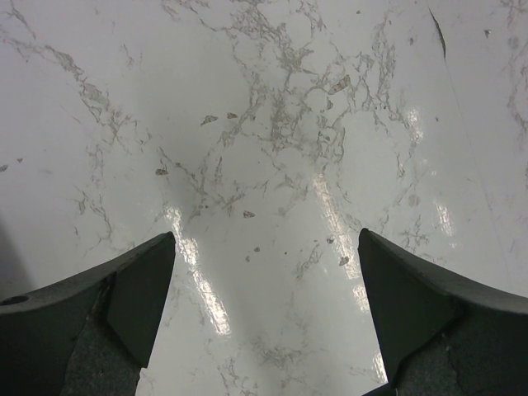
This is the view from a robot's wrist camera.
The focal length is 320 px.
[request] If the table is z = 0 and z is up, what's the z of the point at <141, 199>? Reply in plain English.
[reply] It's 0.0 inches up.
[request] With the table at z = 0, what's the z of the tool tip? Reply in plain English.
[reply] The drop is 5.9 inches.
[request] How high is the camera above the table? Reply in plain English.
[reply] The camera is at 11.6 inches.
